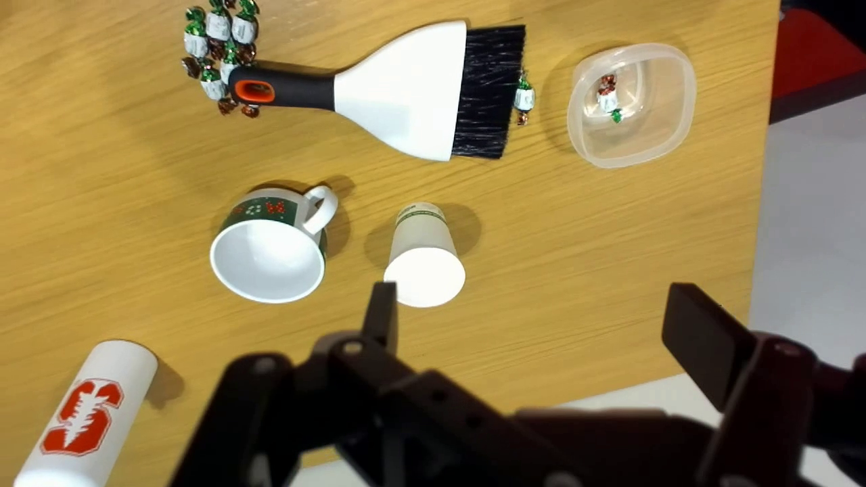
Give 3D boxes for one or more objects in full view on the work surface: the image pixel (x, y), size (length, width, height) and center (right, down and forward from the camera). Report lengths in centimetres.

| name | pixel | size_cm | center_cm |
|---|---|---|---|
| white brush | [439, 91] | [27.8, 13.5, 3.9] | [-5.4, -15.6, 50.3] |
| clear plastic container | [628, 105] | [12.4, 11.6, 6.8] | [19.4, -14.8, 51.2] |
| white and green mug | [270, 247] | [14.2, 12.0, 8.9] | [-18.1, -1.3, 57.5] |

